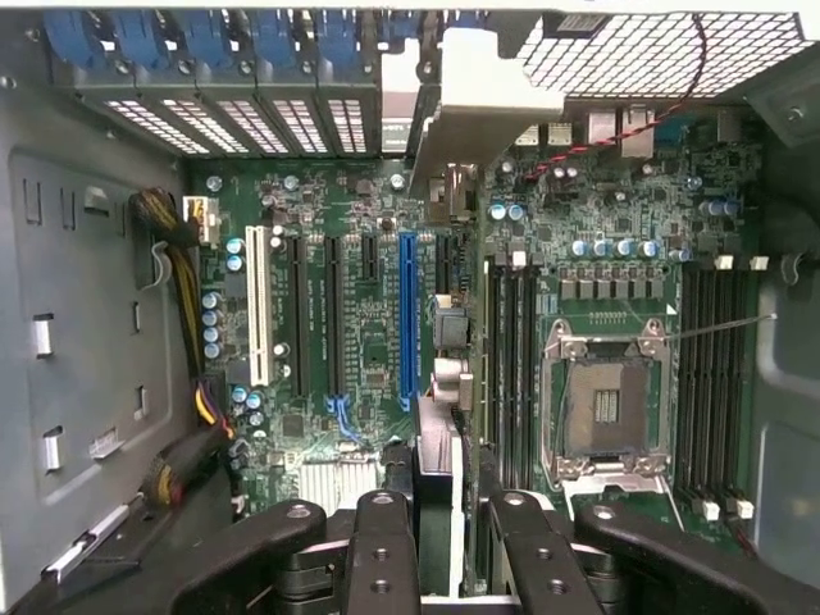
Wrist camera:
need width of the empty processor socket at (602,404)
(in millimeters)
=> I'd put it at 48 mm.
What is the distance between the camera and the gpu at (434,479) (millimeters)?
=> Close to 124 mm.
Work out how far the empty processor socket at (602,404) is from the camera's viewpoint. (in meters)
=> I'd say 0.295 m.
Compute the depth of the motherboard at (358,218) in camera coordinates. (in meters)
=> 0.281 m or so.
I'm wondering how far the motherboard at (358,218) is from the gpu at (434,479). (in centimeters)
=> The distance is about 18.6 cm.
